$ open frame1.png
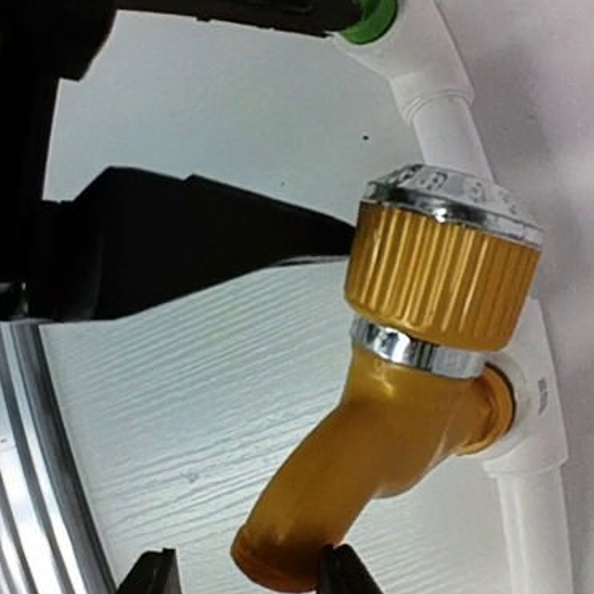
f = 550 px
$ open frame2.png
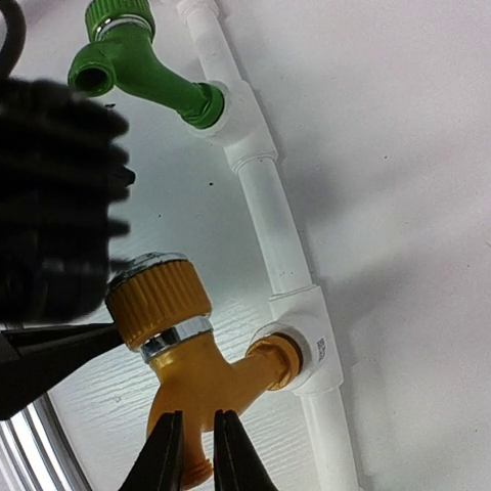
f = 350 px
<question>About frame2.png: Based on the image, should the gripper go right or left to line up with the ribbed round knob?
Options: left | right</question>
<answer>left</answer>
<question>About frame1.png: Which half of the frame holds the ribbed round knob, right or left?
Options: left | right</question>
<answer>right</answer>
